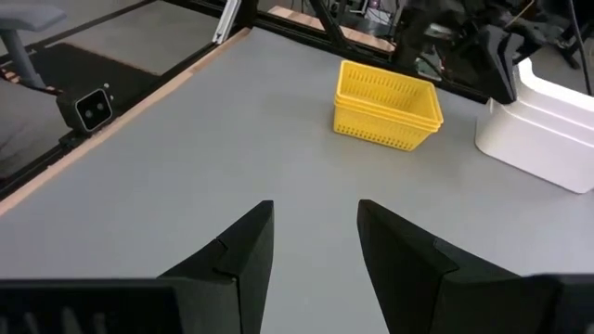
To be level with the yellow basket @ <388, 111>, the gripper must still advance 31.2 cm.
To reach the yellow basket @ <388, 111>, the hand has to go right.
